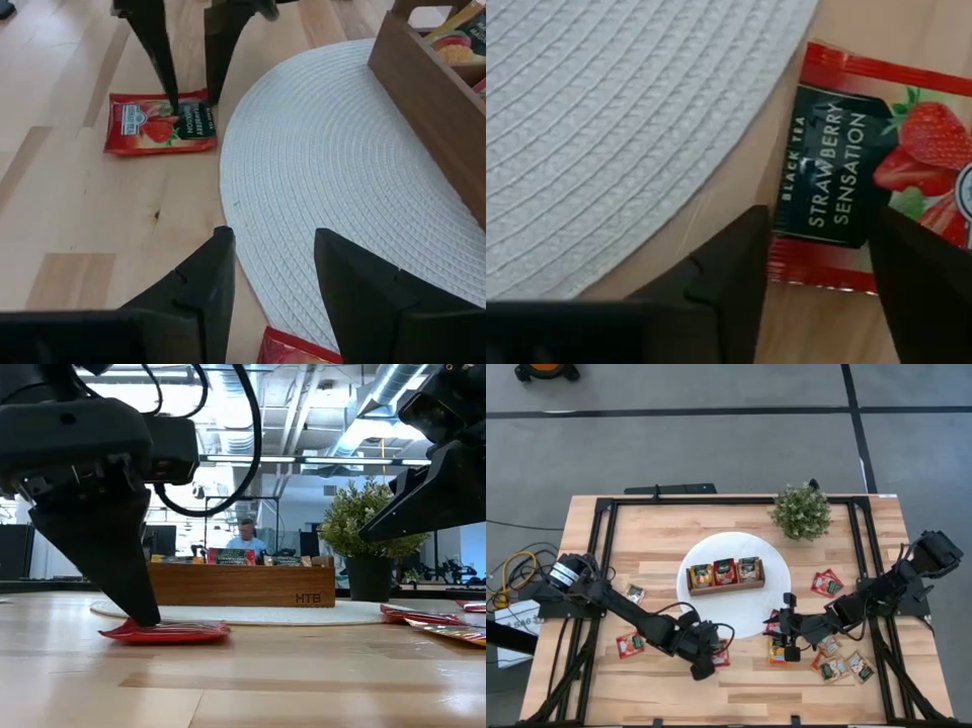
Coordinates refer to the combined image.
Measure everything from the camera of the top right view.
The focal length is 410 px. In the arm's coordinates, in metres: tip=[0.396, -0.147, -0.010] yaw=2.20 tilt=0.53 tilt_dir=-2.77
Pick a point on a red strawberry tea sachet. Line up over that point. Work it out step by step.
Red strawberry tea sachet: at (912, 181)
Where the gripper would land: (821, 224)
Gap right in the picture ≈ 0.025 m
Gap up in the picture ≈ 0.012 m
Picture right, in the arm's axes = (cos(yaw), sin(yaw)) = (cos(2.20), sin(2.20)) = (-0.589, 0.808)
Picture up, in the arm's axes = (-sin(yaw), cos(yaw)) = (-0.808, -0.589)
Move = gap right × picture right + gap up × picture up = 0.025 × (-0.589, 0.808) + 0.012 × (-0.808, -0.589) = (-0.024, 0.013) m
Target = tip + move = (0.396, -0.147) + (-0.024, 0.013) = (0.372, -0.134) m
Length of the move = √((-0.024)² + 0.013²) = 0.027 m
Lined up already (within 0.02 m)? 0.027 ≥ 0.02, so no
